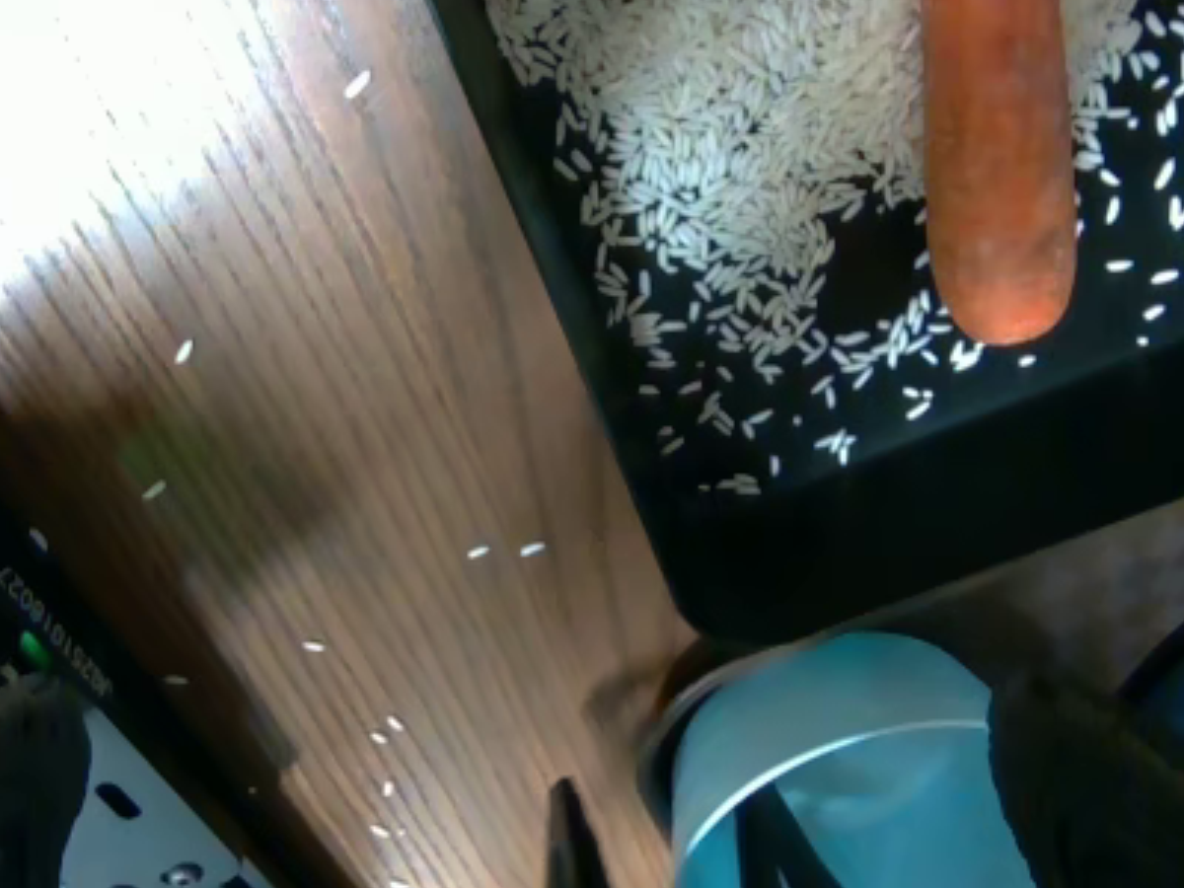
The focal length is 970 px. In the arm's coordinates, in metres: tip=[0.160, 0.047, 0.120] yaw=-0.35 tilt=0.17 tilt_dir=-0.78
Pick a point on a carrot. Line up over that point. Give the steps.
Carrot: pixel (1001, 256)
Going straight down, the gripper lands at: (443, 230)
Error right in the image: about 0.111 m
Error up in the image: about 0.002 m
Image right, in the arm's axes = (cos(yaw), sin(yaw)) = (cos(-0.35), sin(-0.35)) = (0.939, -0.343)
Image up, in the arm's axes = (-sin(yaw), cos(yaw)) = (0.343, 0.939)
Move = error right * image right + error up * image up = 0.111 * (0.939, -0.343) + 0.002 * (0.343, 0.939) = (0.105, -0.036) m
Target = tip + move = (0.160, 0.047) + (0.105, -0.036) = (0.265, 0.011) m
Length of the move = sqrt(0.105^2 + (-0.036)^2) = 0.111 m
Lined up already (within 0.02 m)? 0.111 >= 0.02, so no
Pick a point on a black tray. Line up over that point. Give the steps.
Black tray: pixel (1061, 442)
Going straight down, the gripper lands at: (443, 230)
Error right in the image: about 0.153 m
Error up in the image: about -0.057 m
Image right, in the arm's axes = (cos(yaw), sin(yaw)) = (cos(-0.35), sin(-0.35)) = (0.939, -0.343)
Image up, in the arm's axes = (-sin(yaw), cos(yaw)) = (0.343, 0.939)
Move = error right * image right + error up * image up = 0.153 * (0.939, -0.343) + (-0.057) * (0.343, 0.939) = (0.124, -0.106) m
Target = tip + move = (0.160, 0.047) + (0.124, -0.106) = (0.284, -0.059) m
Length of the move = sqrt(0.124^2 + (-0.106)^2) = 0.163 m
Lined up already (within 0.02 m)? 0.163 >= 0.02, so no
